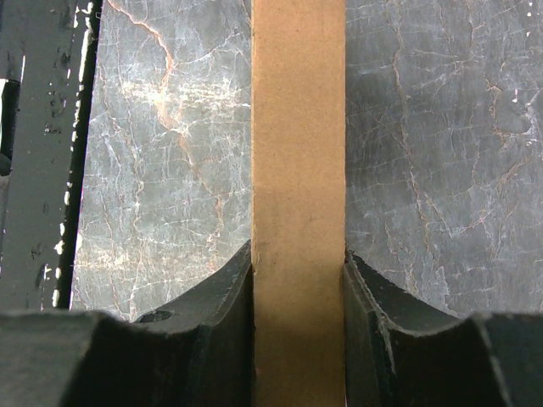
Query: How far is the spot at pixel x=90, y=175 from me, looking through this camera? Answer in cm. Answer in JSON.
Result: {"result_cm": 25.4}
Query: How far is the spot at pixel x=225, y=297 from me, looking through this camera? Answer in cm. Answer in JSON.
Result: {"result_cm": 8.8}
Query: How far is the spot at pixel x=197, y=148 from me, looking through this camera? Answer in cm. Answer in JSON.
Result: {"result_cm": 25.0}
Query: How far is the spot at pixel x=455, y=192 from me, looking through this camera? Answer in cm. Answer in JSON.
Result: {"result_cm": 24.1}
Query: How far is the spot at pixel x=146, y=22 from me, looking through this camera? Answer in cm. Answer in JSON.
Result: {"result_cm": 25.2}
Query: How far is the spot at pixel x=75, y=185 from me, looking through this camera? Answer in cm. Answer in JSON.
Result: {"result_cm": 25.4}
